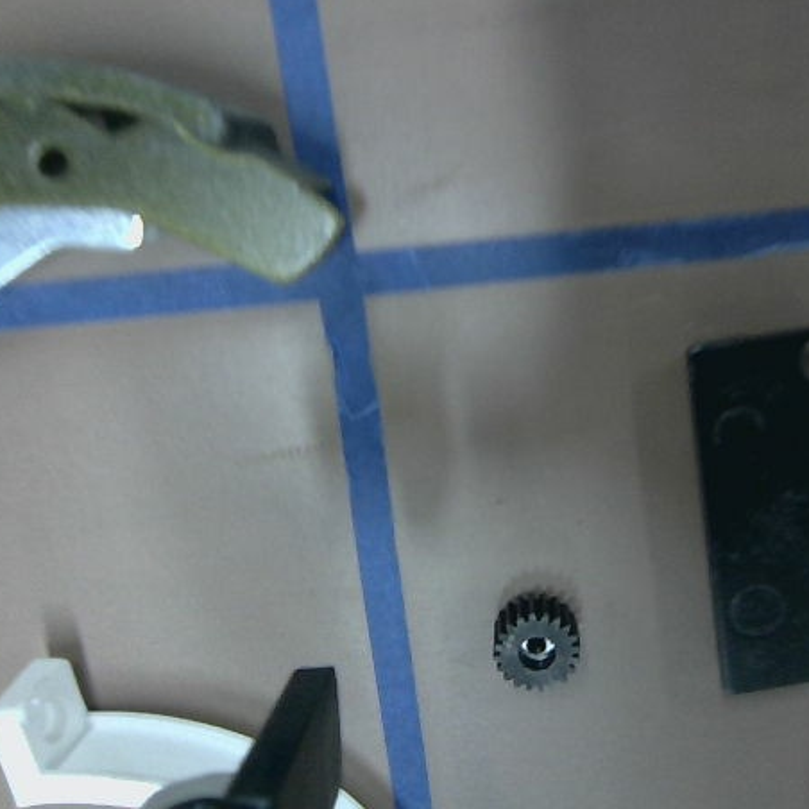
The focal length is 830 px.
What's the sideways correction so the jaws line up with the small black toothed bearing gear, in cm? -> Left by 0.9 cm
